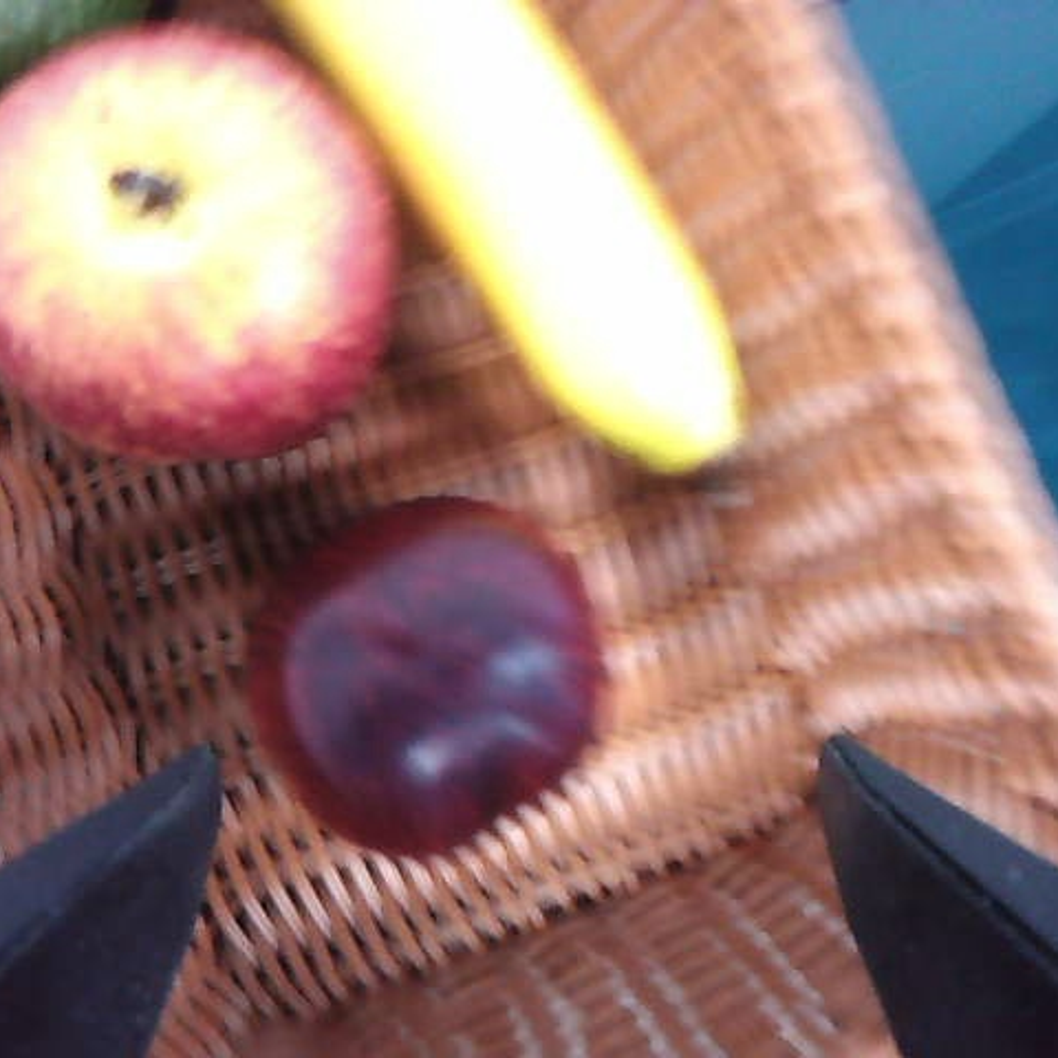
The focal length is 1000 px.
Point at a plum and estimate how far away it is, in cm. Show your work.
Location: (426, 673)
Endpoints: (280, 770), (578, 569)
Span in pixels = √((578 − 280)² + (770 − 569)²) = 359 px
True span ≈ 5.8 cm
Depth = focal length × true span / span in pixels = 1000 × 5.8 / 359 = 16.2 cm
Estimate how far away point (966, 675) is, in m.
0.178
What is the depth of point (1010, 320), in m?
0.240
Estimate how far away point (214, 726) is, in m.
0.203
